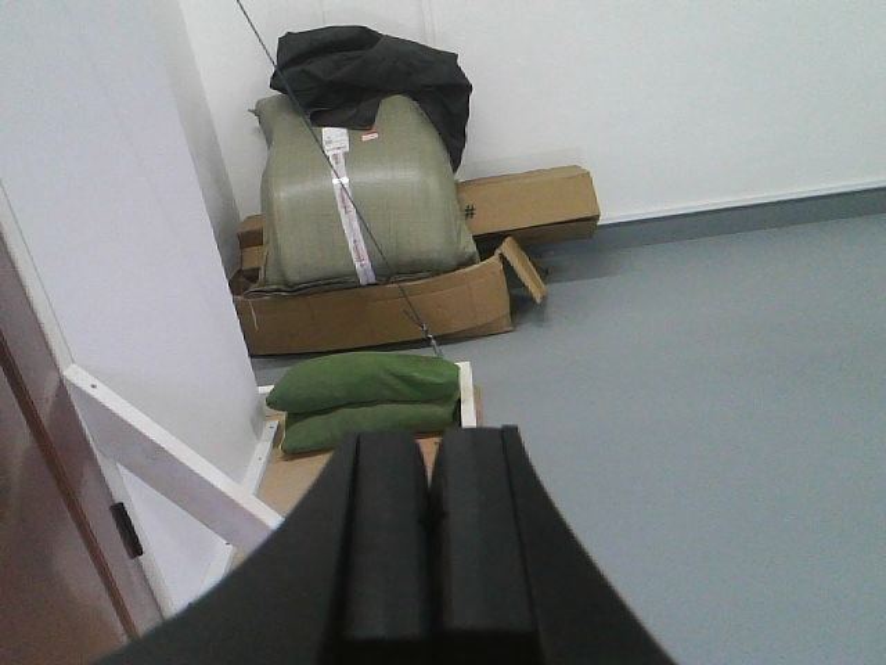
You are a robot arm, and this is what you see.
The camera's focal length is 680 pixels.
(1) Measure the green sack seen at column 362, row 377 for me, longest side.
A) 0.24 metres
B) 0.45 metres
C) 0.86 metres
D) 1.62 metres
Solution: B
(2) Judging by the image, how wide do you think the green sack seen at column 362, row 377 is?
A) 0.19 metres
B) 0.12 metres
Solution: B
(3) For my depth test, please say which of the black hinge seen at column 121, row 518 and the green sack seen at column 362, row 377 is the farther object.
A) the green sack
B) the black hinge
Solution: A
